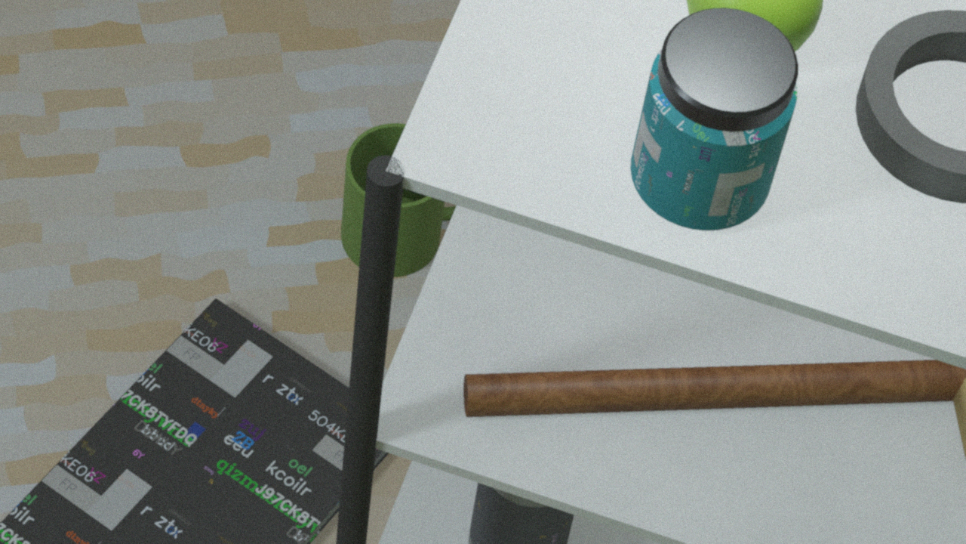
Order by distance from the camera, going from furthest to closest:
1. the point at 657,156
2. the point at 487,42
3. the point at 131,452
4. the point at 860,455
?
1. the point at 131,452
2. the point at 860,455
3. the point at 487,42
4. the point at 657,156

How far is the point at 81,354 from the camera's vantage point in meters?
1.850

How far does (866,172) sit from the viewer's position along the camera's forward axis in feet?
4.361

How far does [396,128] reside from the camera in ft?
6.148

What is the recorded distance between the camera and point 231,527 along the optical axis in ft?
5.807

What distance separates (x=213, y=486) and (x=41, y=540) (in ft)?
0.394

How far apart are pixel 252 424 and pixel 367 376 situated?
0.380m

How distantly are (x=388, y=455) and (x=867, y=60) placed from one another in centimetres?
57.9

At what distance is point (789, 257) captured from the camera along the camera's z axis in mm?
1297

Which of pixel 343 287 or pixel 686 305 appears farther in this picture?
pixel 343 287

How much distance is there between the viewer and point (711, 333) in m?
1.581

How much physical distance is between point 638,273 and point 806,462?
15.7 cm

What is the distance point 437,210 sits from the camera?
73.43 inches

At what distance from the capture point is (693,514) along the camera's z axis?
1512 millimetres

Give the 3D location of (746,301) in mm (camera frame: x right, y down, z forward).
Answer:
(159, 18, 1596)

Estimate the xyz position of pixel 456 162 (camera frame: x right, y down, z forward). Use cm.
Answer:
(-1.3, -5.4, 131.1)

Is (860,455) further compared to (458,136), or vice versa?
(860,455)
